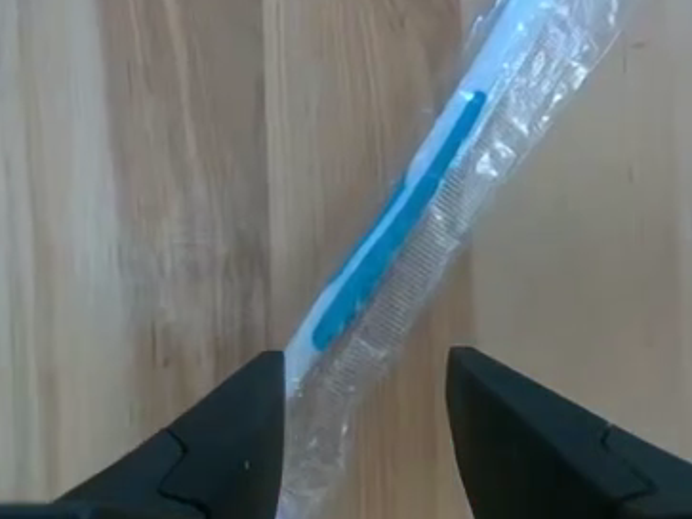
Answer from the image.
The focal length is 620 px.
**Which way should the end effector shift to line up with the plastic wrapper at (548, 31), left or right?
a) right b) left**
a)

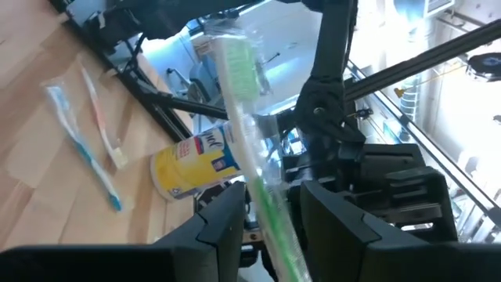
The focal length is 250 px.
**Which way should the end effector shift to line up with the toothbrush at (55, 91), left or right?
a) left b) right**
a)

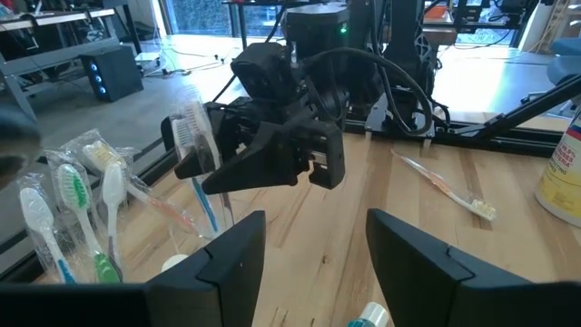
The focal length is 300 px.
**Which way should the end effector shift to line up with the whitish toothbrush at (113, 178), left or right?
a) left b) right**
a)

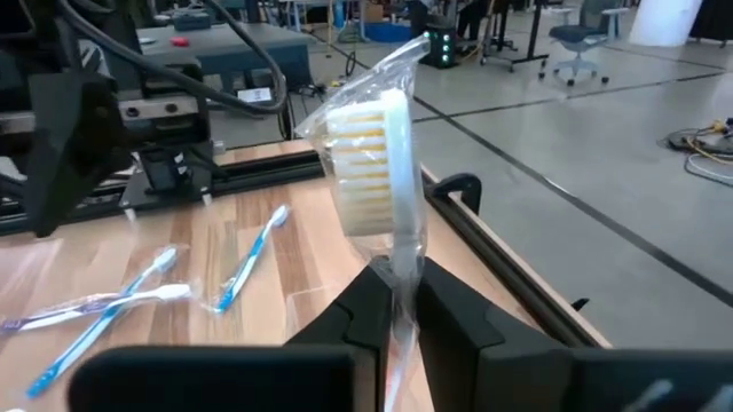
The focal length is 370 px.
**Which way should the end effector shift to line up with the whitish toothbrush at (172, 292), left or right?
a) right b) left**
b)

